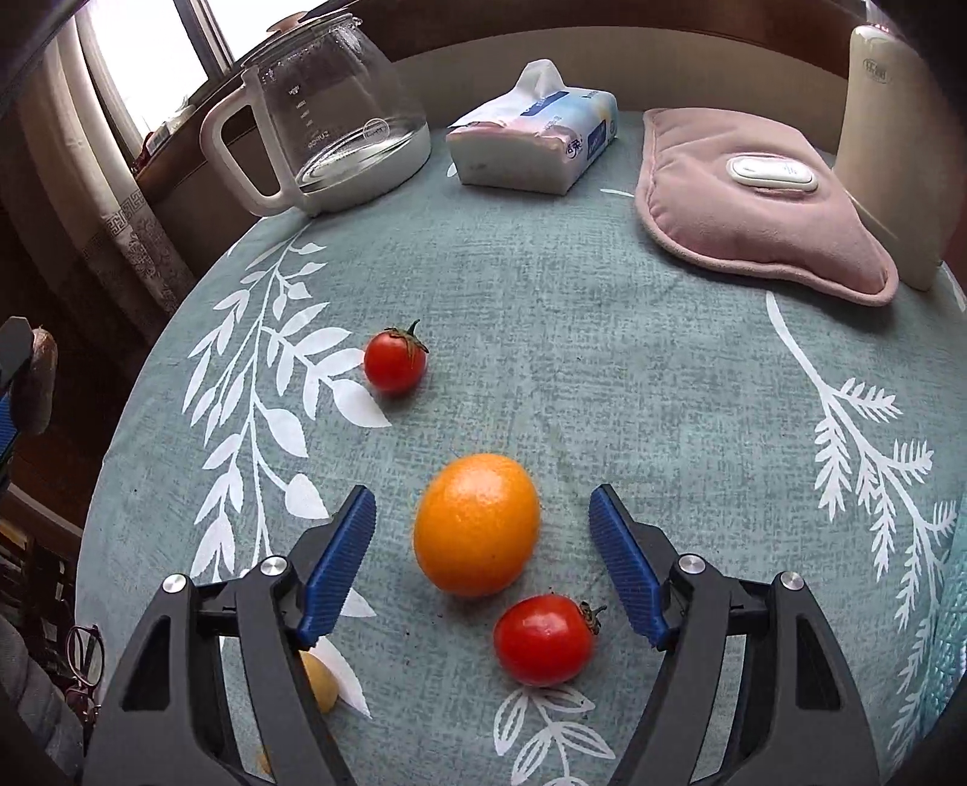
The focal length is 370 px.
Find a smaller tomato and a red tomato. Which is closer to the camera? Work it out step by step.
Smaller tomato: at (394, 361), depth ≈ 15.2 cm
Red tomato: at (543, 639), depth ≈ 8.2 cm
Compare the depths: 8.2 < 15.2
Answer: red tomato
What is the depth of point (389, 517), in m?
0.137
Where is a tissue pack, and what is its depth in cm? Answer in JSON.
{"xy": [535, 142], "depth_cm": 19.5}
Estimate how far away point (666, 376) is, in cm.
13.5
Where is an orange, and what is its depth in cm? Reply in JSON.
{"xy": [475, 523], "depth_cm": 9.5}
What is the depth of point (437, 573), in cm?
9.9
